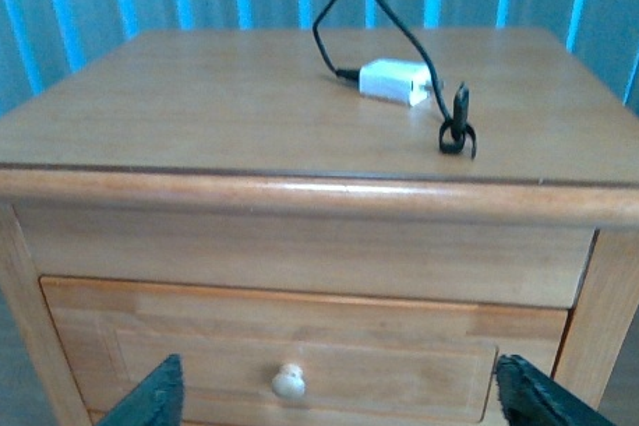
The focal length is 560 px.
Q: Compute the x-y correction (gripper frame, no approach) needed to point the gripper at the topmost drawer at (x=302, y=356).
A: right by 0.1 cm; down by 20.7 cm
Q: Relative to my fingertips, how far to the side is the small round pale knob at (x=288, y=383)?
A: left by 0.9 cm
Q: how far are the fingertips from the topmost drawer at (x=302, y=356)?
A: 31.5 cm
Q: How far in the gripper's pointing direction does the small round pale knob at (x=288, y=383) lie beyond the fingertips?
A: 22.1 cm
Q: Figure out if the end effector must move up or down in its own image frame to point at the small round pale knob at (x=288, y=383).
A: down
